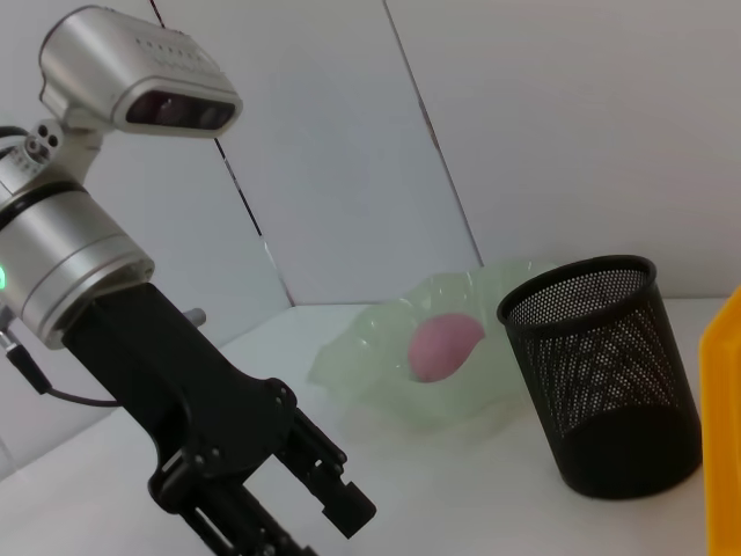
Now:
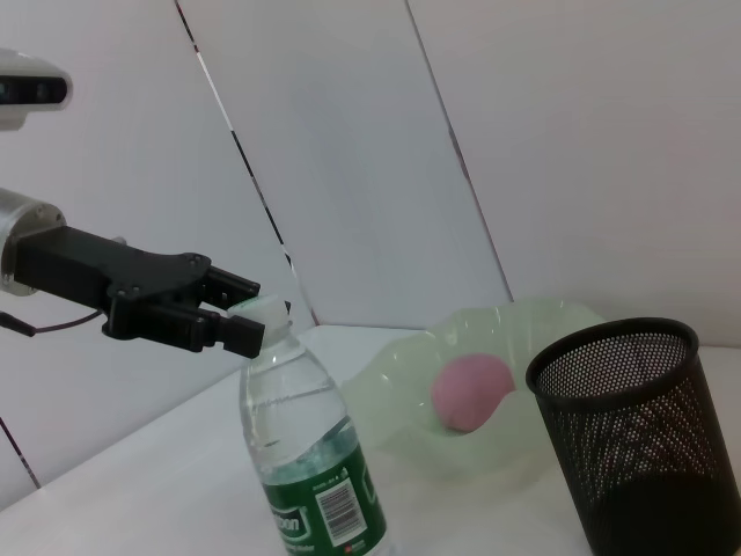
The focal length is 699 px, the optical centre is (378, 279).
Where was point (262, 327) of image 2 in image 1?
moved
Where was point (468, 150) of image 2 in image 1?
[437, 119]
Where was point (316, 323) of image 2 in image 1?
[292, 304]
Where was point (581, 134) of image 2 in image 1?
[545, 98]
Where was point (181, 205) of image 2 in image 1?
[154, 188]
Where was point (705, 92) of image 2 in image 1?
[660, 50]
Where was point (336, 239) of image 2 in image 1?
[310, 217]
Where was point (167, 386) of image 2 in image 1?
hidden
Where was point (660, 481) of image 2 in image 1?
[623, 401]
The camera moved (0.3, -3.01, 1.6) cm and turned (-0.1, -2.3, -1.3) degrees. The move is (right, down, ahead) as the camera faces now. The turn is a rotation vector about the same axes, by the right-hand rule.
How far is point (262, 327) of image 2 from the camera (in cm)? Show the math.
In image 1: it moved, so can't triangulate
Estimated depth ≈ 37.3 cm
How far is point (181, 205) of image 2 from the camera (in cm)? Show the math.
In image 1: (154, 188)
Lens distortion: small
Corrected for the turn = (154, 188) rotated by (0.1, 2.3, 1.3) degrees = (187, 183)
Parallax in y = 183 − 205 = -22 px
Pixels from centre = 183 − 279 = -96 px
Depth = (focal length × move down − pixels from centre × move ahead) ÷ parallax = (699 × (-3.01) − (-96) × 1.6) ÷ (-22) = (-2103.99 − (-153.6)) ÷ (-22) = -1950.39 ÷ (-22) = 88.7 cm
